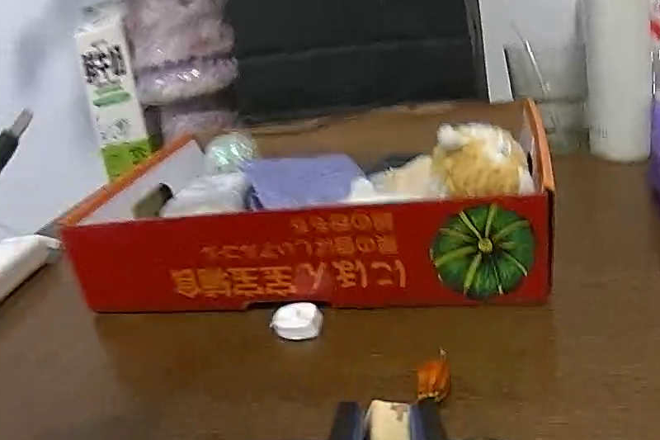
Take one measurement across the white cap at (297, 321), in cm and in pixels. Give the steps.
Actual size: about 3.1 cm
Edge pixels: (271, 321), (323, 321)
Size in the image = 323 - 271 = 52 px
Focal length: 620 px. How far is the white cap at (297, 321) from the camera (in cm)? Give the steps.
Depth = focal length * actual size / size in the image = 620 * 3.1 / 52 = 37.0 cm
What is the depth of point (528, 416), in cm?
27.0
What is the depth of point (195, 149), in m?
0.57
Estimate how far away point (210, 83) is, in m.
0.64
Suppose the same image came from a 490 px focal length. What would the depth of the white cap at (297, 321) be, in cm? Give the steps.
Depth = focal length * actual size / size in the image = 490 * 3.1 / 52 = 29.2 cm
